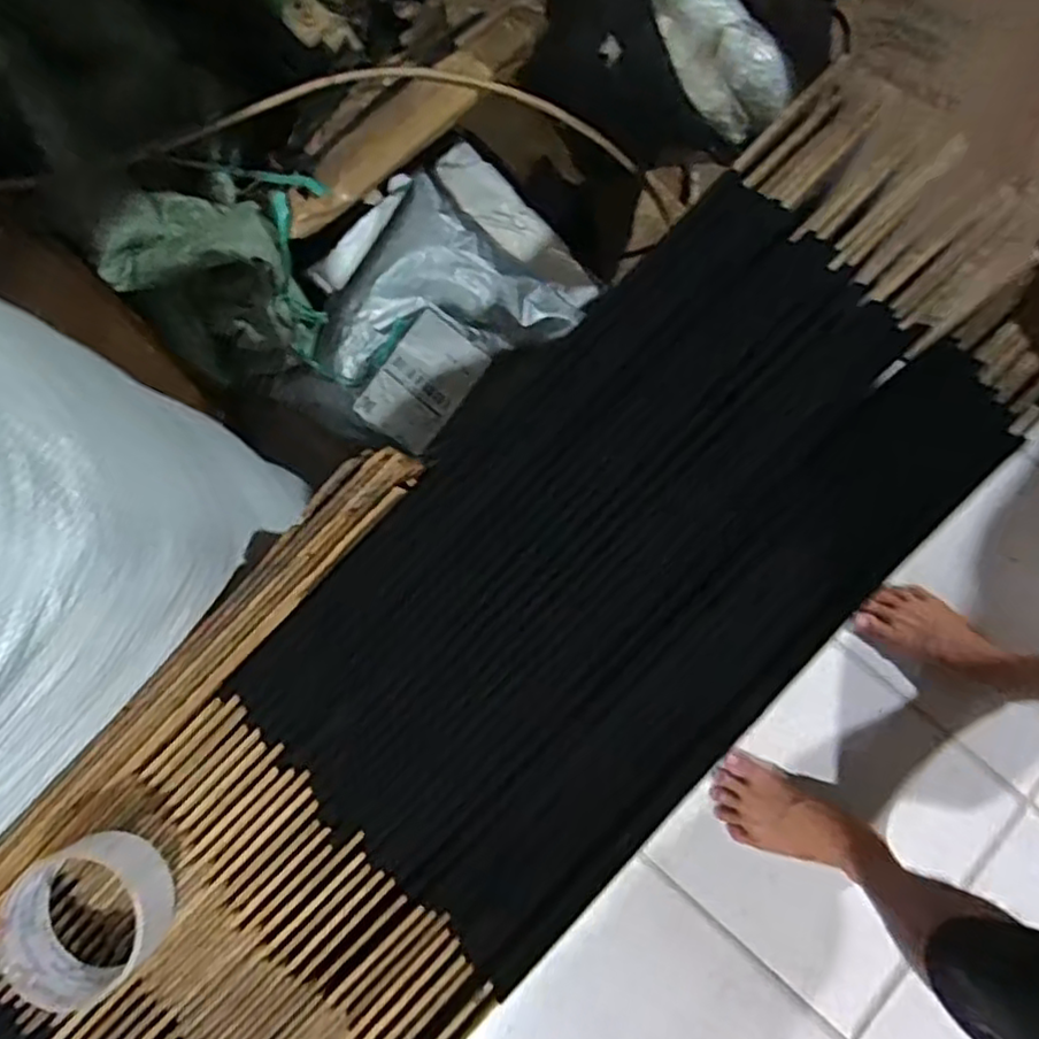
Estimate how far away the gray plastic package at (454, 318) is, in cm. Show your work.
Edge pixels: (333, 382), (537, 213)
Physical size ~ 31.4 cm
Apparent size = sqrt((537 - 333)**2 + (382 - 213)**2) = 265 px
Focal length ~ 760 px
Distance = focal length * physical size / apparent size = 760 * 31.4 / 265 = 90.1 cm
